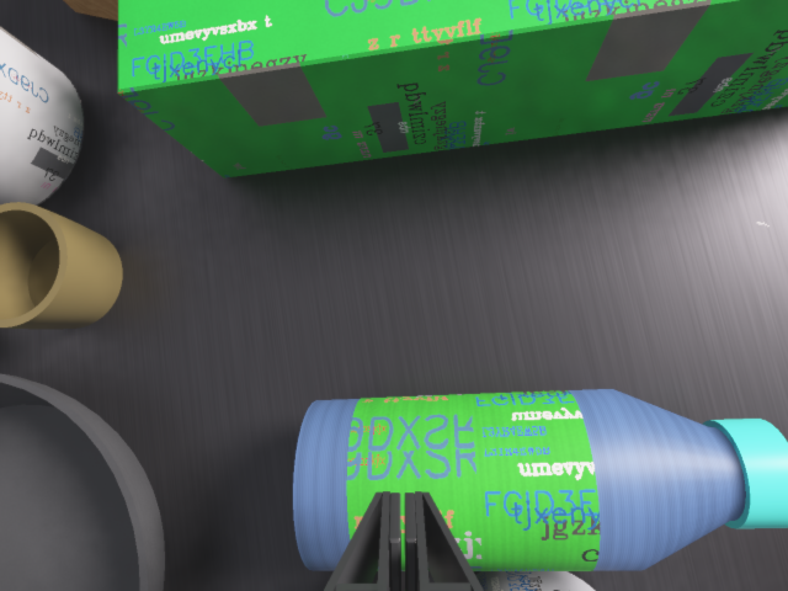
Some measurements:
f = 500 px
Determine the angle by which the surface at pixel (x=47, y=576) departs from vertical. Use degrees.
Approx. 90 degrees
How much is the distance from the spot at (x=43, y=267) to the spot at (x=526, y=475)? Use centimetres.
Approx. 20.5 centimeters
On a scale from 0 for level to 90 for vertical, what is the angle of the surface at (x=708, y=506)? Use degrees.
Approx. 30 degrees
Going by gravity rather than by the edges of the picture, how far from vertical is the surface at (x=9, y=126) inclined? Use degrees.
Approx. 0 degrees
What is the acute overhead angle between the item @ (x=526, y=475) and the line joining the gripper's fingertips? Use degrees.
Approx. 2 degrees
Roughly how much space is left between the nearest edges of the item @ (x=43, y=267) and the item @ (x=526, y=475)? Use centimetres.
Approx. 9.9 centimeters
